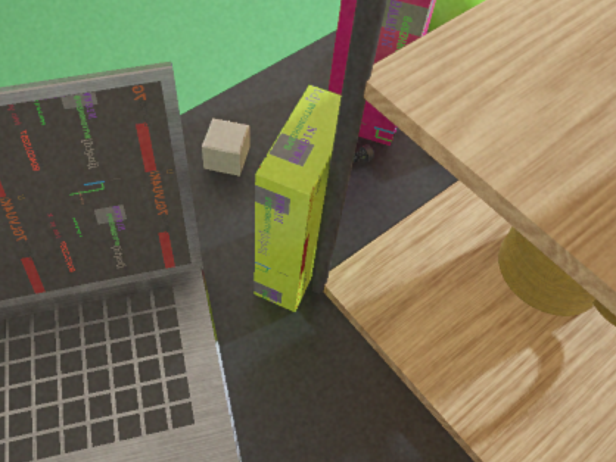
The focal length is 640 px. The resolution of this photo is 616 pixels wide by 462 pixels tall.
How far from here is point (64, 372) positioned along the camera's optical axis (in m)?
0.477

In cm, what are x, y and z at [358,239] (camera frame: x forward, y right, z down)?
(57.2, 4.4, 0.7)

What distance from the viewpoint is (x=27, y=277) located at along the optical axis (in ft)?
1.587

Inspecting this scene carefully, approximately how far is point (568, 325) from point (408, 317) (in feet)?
0.408

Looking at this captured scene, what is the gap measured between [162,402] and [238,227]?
0.167m

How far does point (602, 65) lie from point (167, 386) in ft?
1.165

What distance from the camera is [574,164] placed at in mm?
311

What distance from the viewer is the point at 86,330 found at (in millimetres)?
495

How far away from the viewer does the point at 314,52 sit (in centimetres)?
69.1

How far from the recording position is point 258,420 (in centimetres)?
48.5

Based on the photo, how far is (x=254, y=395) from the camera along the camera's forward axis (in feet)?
1.621

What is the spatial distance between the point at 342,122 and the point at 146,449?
27.0 cm

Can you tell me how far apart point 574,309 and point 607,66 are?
0.236 m

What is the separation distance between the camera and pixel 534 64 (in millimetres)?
345

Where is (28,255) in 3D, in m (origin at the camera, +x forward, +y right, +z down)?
(0.468, -0.210, 0.019)

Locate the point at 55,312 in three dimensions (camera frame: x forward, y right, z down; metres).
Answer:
(0.501, -0.201, 0.065)

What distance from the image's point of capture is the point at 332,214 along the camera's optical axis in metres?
0.437
